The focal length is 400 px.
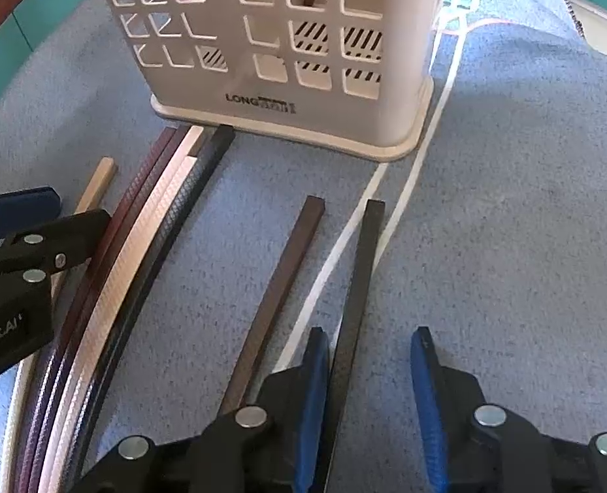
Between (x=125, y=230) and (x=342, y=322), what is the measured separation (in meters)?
0.101

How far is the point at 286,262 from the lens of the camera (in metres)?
0.151

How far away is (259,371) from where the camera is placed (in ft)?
0.453

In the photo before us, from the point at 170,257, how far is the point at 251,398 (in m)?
0.066

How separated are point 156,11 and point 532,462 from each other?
7.19 inches

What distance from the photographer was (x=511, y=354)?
0.128 metres

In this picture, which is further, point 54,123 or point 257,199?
point 54,123

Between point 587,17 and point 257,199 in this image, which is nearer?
point 257,199

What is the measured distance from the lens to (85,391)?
0.453ft

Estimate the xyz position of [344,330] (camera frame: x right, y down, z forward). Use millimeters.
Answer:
(14, 29, 137)

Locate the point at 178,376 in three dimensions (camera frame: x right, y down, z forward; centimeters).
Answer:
(-4.8, 4.8, 14.0)

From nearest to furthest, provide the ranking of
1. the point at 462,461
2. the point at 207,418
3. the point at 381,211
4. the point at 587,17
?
the point at 462,461 → the point at 207,418 → the point at 381,211 → the point at 587,17

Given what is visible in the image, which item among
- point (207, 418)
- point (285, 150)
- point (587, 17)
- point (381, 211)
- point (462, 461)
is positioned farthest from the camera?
point (587, 17)

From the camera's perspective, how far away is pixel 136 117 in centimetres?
19.9

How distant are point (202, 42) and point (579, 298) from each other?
18.2cm

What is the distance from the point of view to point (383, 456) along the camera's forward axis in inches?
4.74

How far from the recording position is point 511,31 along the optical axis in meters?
0.179

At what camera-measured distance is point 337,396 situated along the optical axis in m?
0.128

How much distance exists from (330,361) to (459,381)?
54 millimetres

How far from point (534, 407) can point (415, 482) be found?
0.050 m

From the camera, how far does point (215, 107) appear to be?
0.592 feet

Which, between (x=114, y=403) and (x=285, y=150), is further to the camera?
(x=285, y=150)

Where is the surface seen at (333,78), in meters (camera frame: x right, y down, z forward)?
(0.010, -0.062, 0.140)
